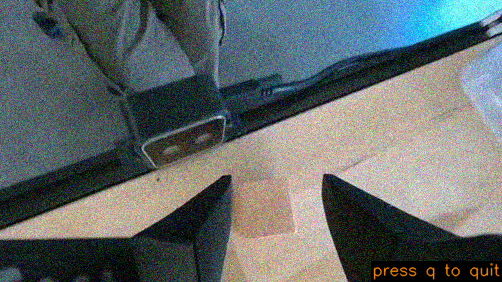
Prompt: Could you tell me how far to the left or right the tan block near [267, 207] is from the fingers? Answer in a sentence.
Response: To be in line with the tan block near [267, 207], the fingertips should slide 0.5 centimetres left.

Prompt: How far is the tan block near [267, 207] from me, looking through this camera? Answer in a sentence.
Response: The tan block near [267, 207] is at a depth of 13.9 centimetres.

